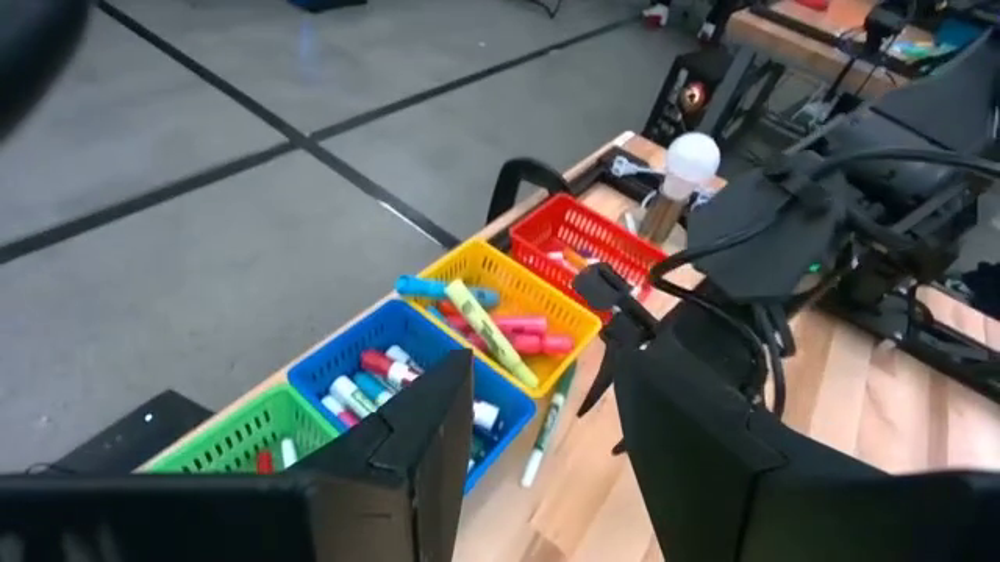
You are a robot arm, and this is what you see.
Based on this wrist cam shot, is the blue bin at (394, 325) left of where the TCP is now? Yes.
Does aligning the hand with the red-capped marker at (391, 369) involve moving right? No.
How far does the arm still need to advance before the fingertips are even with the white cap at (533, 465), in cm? 23.7cm.
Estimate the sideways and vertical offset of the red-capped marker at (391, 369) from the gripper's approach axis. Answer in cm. 10.1cm left, 14.6cm down.
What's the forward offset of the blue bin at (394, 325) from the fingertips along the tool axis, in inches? 11.9in.
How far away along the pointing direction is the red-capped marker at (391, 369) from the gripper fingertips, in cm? 26.3cm.
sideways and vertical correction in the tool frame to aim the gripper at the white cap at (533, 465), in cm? 1.3cm right, 22.0cm down.
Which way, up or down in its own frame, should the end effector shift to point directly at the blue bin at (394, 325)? Down.
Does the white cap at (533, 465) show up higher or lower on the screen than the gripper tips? Lower.
